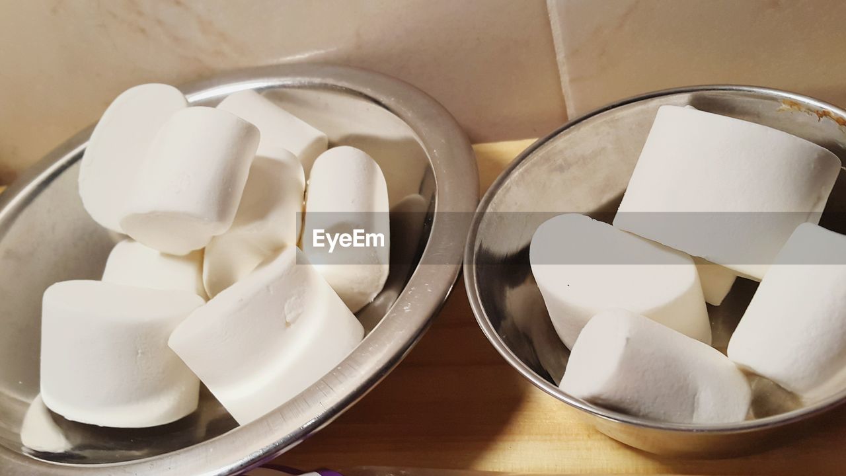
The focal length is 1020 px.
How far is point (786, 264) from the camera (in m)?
0.210
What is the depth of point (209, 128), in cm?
25.0
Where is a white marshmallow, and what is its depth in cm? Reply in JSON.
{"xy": [724, 187], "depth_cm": 22.0}
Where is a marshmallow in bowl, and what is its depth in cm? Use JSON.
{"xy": [268, 336], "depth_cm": 23.7}
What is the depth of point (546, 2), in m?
0.259
